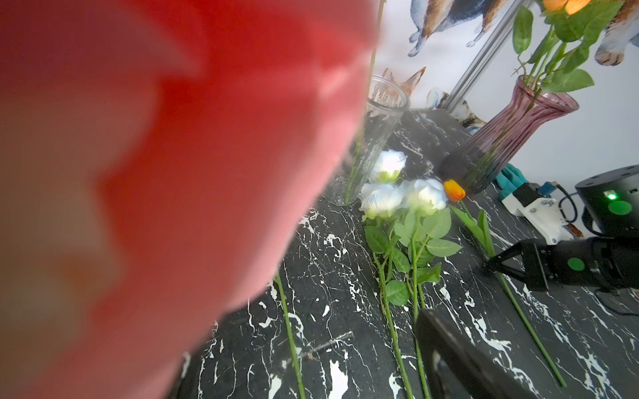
how far between the spot at (x=254, y=310) and the spot at (x=408, y=280)
Use inches. Roughly is fine. Digits only.
9

Looking at this photo, what's the depth of the spot at (x=442, y=119)? Use inches. Roughly is fine. Digits only.
28

what's the gap in depth from the spot at (x=313, y=371) to the spot at (x=463, y=318)
Use inches. Roughly is fine. Digits only.
3

Is distance camera to the spot at (x=558, y=369) smaller than 8.9 in? Reply YES or NO.
NO.

Which lies at the greater depth: the spot at (x=408, y=280) or the spot at (x=254, y=310)?
spot at (x=408, y=280)

Depth to the spot at (x=422, y=98), please. Use inches. Roughly is fine. Digits only.
28

